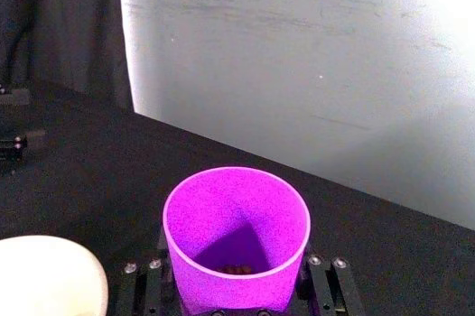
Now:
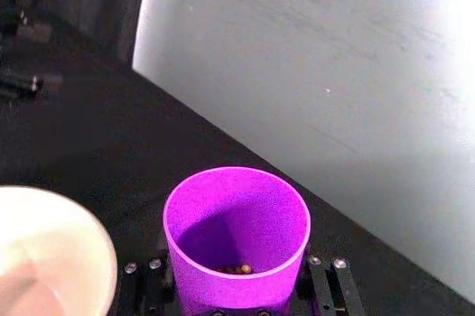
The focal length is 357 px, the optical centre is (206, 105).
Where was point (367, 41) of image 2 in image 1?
[342, 19]
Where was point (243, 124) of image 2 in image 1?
[252, 134]
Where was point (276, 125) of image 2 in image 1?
[283, 125]
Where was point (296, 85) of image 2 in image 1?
[289, 81]
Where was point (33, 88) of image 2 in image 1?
[18, 147]
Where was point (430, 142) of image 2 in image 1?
[435, 97]
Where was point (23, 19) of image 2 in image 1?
[1, 89]
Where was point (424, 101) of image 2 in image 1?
[415, 59]
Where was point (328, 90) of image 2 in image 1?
[320, 76]
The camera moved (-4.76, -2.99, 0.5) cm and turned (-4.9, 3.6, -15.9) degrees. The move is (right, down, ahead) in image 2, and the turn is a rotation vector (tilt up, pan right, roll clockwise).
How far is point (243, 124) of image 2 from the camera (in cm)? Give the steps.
Same point in image 1: (252, 134)
Lens distortion: small
With the camera's turn undone = (252, 134) rotated by (4.9, -3.6, 15.9) degrees = (224, 112)
Disparity in x = 224 - 243 = -19 px
Pixels from centre = 224 - 206 = 18 px
Depth = (focal length * move right - pixels from centre * move ahead) / disparity = (357 * (-4.76) - 18 * 0.5) / (-19) = (-1699.32 - 9) / (-19) = -1708.32 / (-19) = 89.9 cm
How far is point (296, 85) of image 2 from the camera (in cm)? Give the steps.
Same point in image 1: (289, 81)
Lens distortion: small
With the camera's turn undone = (289, 81) rotated by (4.9, -3.6, 15.9) degrees = (274, 72)
Disparity in x = 274 - 296 = -22 px
Pixels from centre = 274 - 206 = 68 px
Depth = (focal length * move right - pixels from centre * move ahead) / disparity = (357 * (-4.76) - 68 * 0.5) / (-22) = (-1699.32 - 34) / (-22) = -1733.32 / (-22) = 78.8 cm
